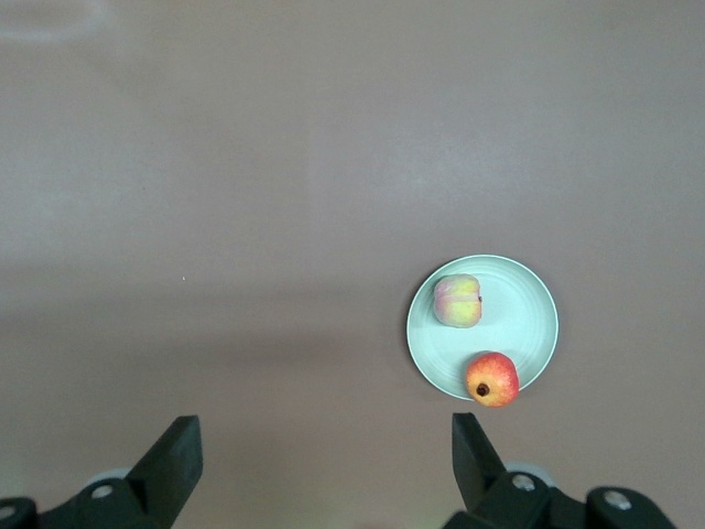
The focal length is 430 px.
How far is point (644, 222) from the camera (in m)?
0.623
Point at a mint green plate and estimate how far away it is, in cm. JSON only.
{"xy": [518, 325], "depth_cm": 64.7}
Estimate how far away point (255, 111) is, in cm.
63.9
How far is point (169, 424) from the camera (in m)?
0.708
